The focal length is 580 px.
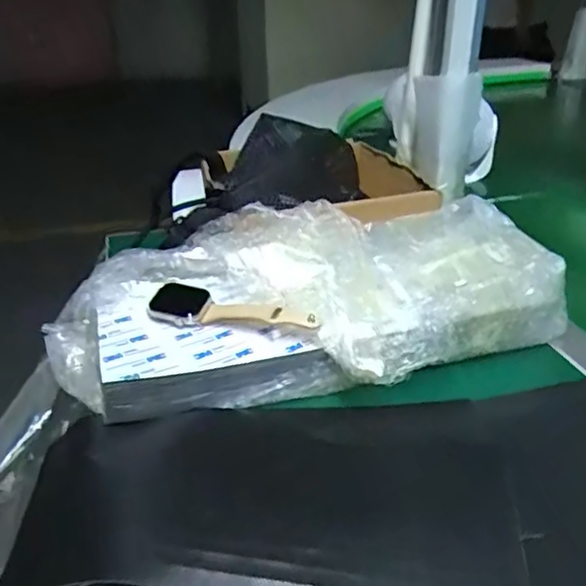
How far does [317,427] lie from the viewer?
1.208 feet

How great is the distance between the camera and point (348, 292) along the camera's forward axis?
41.8 centimetres

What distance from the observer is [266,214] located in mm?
472

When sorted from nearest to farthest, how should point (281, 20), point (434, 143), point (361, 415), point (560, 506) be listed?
point (560, 506)
point (361, 415)
point (434, 143)
point (281, 20)

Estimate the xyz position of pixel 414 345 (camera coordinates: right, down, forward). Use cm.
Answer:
(8.3, 3.6, 39.3)

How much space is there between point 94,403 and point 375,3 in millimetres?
1058

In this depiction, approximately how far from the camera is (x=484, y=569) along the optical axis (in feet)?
0.924

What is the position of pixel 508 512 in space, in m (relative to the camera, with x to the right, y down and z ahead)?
(0.116, 0.119, 0.306)

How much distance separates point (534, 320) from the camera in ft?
1.430

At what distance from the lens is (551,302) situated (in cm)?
43.8

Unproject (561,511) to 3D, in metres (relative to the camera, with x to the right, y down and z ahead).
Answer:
(0.145, 0.118, 0.305)

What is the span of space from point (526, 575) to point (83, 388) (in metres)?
0.295

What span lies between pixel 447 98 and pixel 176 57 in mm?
310

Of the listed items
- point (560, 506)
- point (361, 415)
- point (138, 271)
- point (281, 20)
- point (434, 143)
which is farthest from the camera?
point (281, 20)

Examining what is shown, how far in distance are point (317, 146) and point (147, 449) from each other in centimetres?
29.8

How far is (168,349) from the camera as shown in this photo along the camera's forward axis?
40.1 centimetres

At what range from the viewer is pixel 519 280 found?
0.418 m

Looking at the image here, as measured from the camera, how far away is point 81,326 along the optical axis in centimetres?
43.1

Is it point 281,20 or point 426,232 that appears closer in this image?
point 426,232

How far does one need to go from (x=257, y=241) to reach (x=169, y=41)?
162 mm

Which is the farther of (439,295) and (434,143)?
(434,143)

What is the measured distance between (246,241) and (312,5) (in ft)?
2.349
